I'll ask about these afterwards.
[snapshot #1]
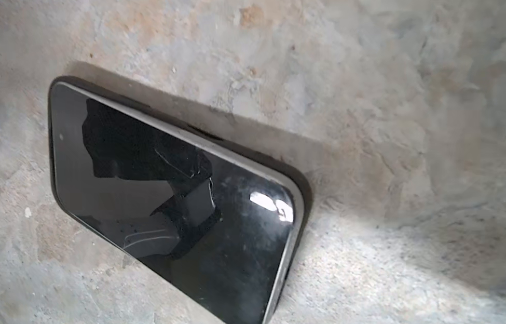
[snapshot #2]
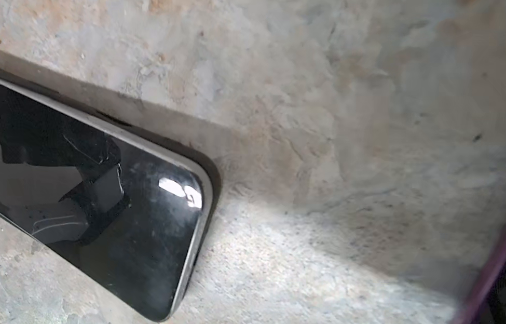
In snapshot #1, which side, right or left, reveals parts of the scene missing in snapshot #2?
left

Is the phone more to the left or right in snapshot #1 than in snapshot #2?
right

